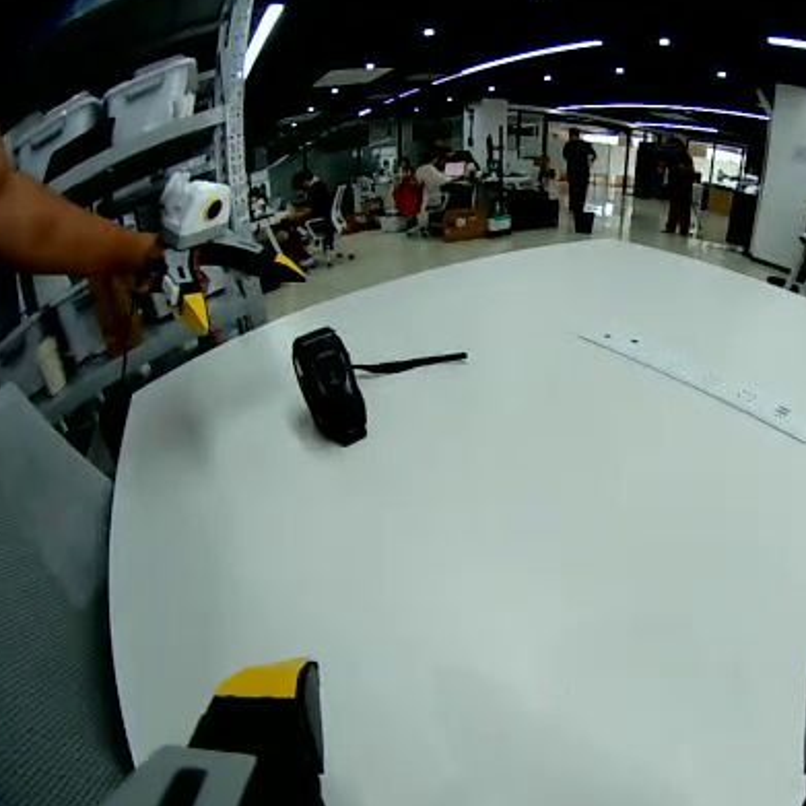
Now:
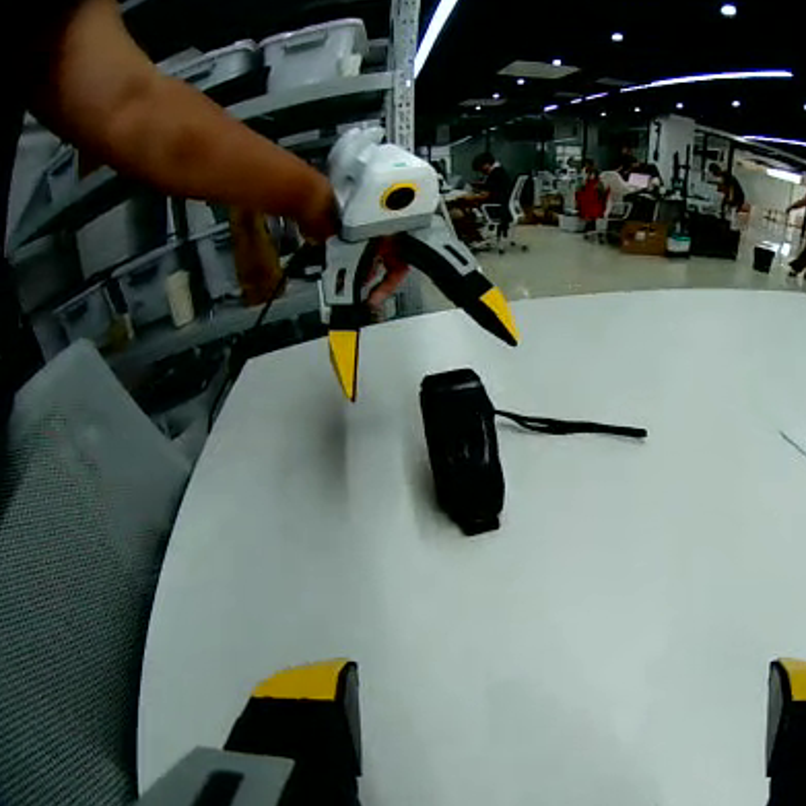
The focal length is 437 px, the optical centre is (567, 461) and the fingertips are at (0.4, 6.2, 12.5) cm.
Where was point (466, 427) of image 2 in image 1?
[332, 363]
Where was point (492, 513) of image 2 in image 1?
[360, 424]
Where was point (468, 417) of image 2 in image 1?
[332, 357]
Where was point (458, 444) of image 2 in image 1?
[327, 375]
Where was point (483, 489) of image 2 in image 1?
[350, 409]
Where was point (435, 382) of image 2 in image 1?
[303, 340]
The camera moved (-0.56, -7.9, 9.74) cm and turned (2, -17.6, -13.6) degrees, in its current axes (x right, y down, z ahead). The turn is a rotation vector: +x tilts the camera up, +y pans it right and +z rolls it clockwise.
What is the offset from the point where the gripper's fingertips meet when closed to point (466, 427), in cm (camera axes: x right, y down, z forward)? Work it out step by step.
Same point in image 1: (332, 363)
Lens distortion: too large to triangulate
Estimated depth ~ 26.3 cm
Right of the camera = (x - centre x) * depth / focal length = (466 - 567) * 26.3 / 437 = -6.1 cm
Down from the camera = (y - centre y) * depth / focal length = (427 - 461) * 26.3 / 437 = -2.0 cm
Offset = (right, down, depth) - fingertips = (-6.1, -2.0, 26.3) - (0.4, 6.2, 12.5) = (-6.5, -8.2, 13.8) cm
Between the fingers? no
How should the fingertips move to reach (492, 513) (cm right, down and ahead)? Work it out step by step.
Same point in image 1: (360, 424)
Lens distortion: too large to triangulate
Estimated depth ~ 28.3 cm
Right of the camera = (x - centre x) * depth / focal length = (492 - 567) * 28.3 / 437 = -4.9 cm
Down from the camera = (y - centre y) * depth / focal length = (513 - 461) * 28.3 / 437 = 3.4 cm
Offset = (right, down, depth) - fingertips = (-4.9, 3.4, 28.3) - (0.4, 6.2, 12.5) = (-5.3, -2.8, 15.8) cm
Between the fingers? no
